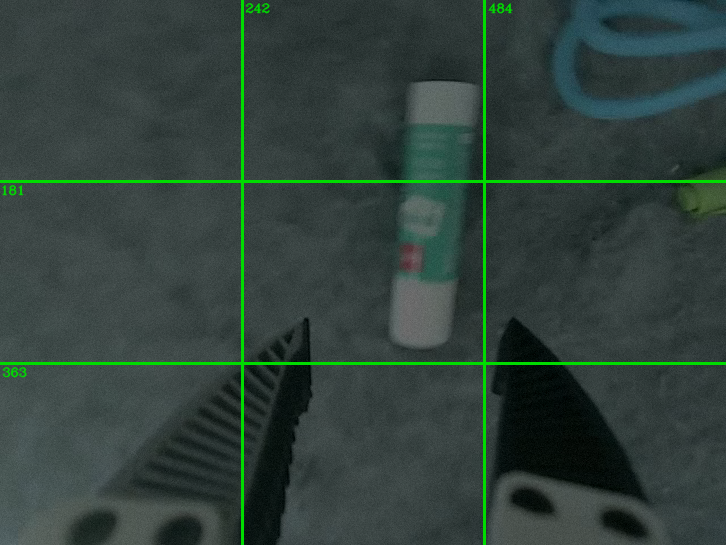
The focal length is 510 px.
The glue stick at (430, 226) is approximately 21 mm in width.
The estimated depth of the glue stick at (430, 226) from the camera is 159 mm.
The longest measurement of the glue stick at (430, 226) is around 83 mm.
